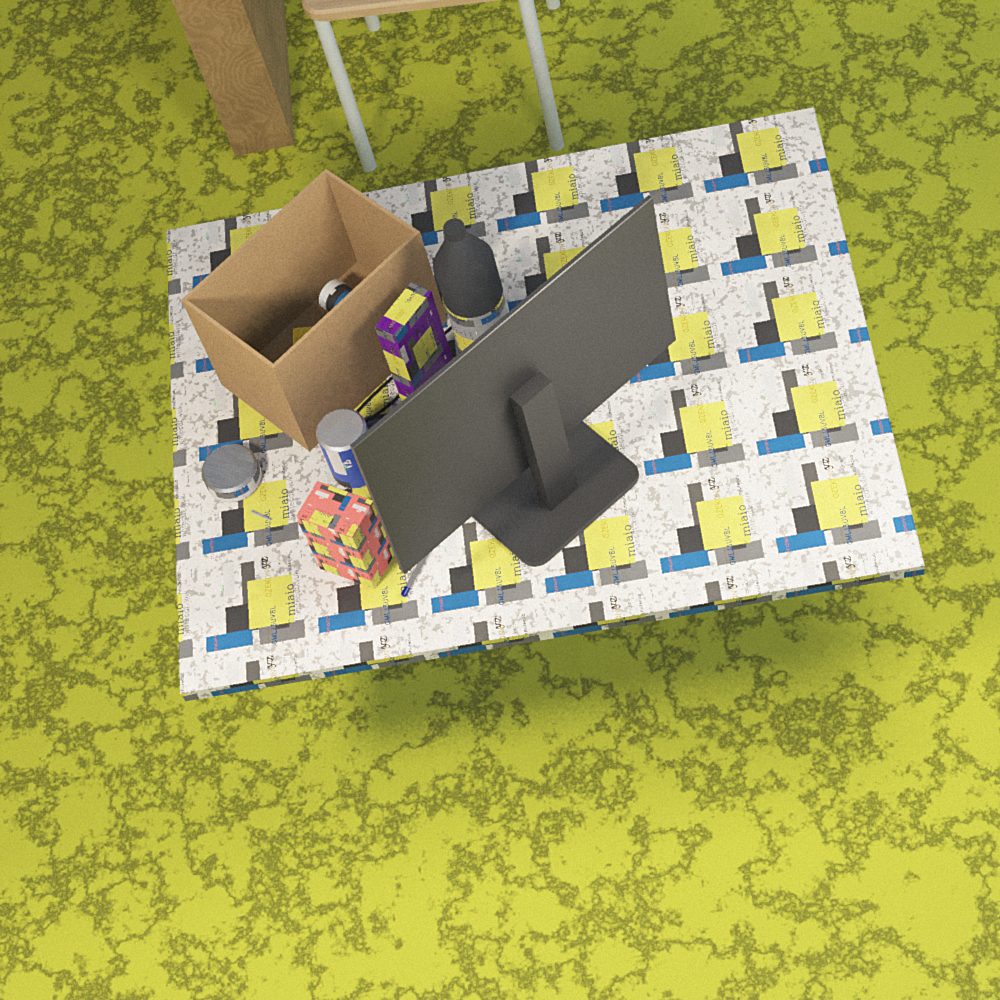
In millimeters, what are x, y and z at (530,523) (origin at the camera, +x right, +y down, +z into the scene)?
(44, 34, 3170)

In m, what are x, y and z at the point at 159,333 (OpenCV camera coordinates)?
(-0.663, -0.324, 4.316)

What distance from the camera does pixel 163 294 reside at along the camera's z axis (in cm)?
436.5

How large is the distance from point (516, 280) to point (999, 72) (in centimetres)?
139.5

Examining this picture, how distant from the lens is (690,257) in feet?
11.095

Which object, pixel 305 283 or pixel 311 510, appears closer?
pixel 311 510

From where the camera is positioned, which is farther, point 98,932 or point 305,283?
point 98,932

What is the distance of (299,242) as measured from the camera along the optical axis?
334.2cm

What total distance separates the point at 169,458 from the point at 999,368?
1.533 m

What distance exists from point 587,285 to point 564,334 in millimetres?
77

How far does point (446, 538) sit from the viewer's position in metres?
3.072

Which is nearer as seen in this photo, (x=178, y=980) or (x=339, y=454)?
(x=339, y=454)

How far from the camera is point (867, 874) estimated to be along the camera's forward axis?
3.512m

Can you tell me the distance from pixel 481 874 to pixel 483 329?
947 mm

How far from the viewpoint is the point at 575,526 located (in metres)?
3.155

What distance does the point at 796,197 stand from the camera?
11.182ft

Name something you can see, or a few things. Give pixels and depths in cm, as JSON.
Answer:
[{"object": "bottle", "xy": [468, 283], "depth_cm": 312.8}]

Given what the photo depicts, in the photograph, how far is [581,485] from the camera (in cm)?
318.9
